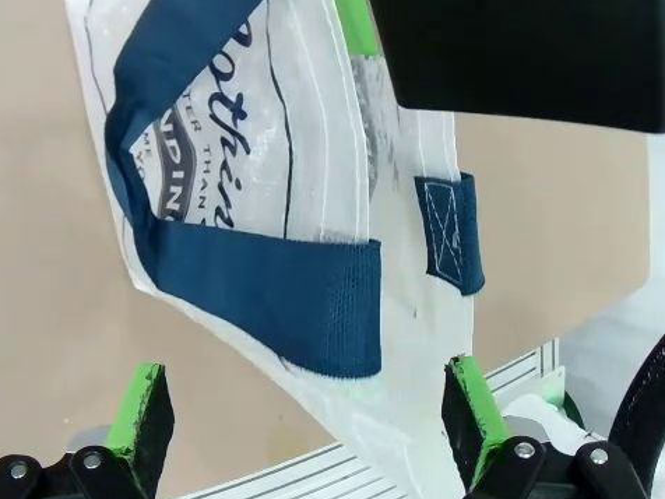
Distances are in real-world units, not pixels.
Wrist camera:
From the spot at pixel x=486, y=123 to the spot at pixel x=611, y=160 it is 0.226 meters.
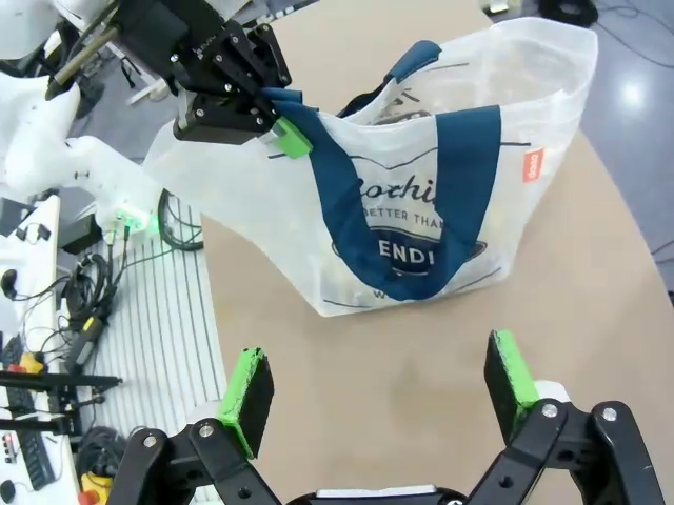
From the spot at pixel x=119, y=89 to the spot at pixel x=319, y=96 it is 1.318 meters.
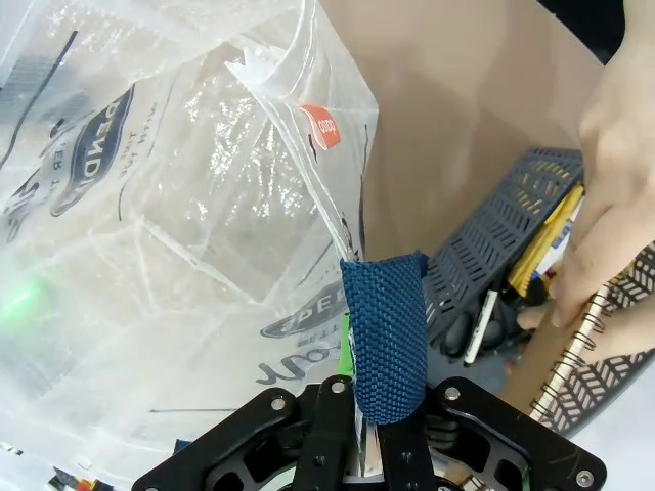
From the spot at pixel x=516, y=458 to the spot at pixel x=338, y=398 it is 0.051 meters.
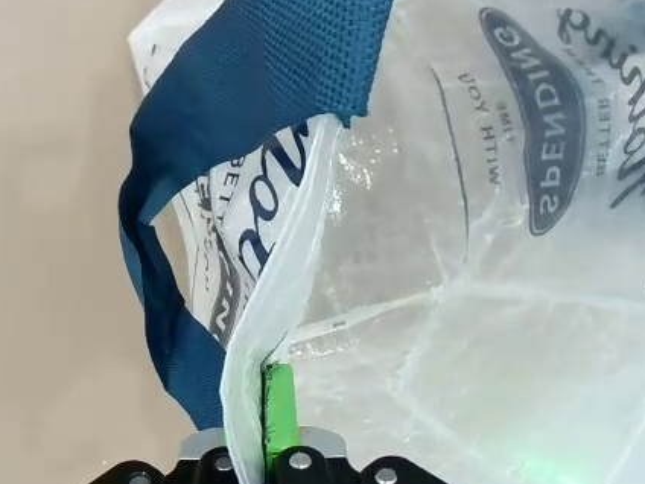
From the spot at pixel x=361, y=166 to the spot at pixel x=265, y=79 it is 0.304 meters.
